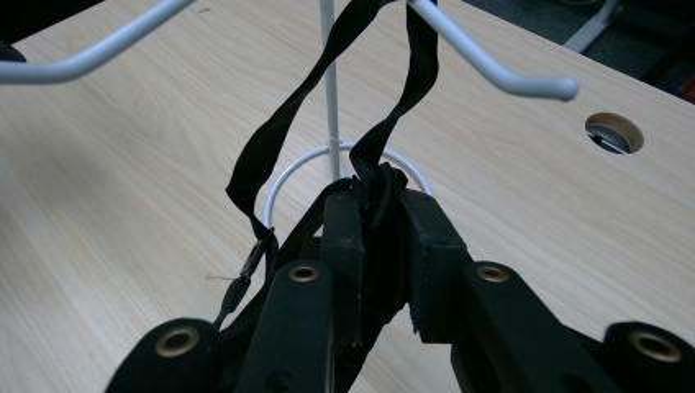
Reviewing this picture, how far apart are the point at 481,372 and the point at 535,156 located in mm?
290

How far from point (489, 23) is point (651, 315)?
1.060 feet

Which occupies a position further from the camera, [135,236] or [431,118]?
[431,118]

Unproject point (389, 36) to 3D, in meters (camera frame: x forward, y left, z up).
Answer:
(0.393, -0.047, 0.177)

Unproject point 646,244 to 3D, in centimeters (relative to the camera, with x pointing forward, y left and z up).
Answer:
(26.6, -22.6, -3.7)

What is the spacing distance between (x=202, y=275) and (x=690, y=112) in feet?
1.488

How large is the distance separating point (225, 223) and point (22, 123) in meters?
0.239

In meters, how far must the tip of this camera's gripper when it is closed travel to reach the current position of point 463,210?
0.190

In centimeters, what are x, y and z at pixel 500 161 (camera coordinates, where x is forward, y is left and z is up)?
(30.7, -13.3, 3.0)

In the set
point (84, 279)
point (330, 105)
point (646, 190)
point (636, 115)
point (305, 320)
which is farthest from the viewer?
point (636, 115)

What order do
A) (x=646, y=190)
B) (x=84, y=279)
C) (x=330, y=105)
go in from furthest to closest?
(x=646, y=190) > (x=84, y=279) > (x=330, y=105)

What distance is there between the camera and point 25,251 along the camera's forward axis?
27.2cm

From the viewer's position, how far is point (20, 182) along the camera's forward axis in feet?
0.997

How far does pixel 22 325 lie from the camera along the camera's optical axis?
244 millimetres

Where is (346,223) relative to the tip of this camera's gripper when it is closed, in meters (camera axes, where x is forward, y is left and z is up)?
(-0.028, 0.009, 0.000)

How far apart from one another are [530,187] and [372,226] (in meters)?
0.248

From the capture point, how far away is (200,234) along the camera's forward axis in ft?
0.903

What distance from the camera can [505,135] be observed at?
321 millimetres

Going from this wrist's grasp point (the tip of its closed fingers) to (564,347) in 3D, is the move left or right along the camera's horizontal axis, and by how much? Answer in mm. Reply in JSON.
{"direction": "right", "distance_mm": 23}

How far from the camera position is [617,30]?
133.4 centimetres

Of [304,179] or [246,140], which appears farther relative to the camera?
[246,140]

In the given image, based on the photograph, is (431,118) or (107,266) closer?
(107,266)

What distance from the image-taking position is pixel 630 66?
123.8 cm

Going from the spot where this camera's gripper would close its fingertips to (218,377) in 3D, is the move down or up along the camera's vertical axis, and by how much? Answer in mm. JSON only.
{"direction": "down", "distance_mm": 23}

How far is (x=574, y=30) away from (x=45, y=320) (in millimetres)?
1717

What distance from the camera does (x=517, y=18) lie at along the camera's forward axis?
1409mm

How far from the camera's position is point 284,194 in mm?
292
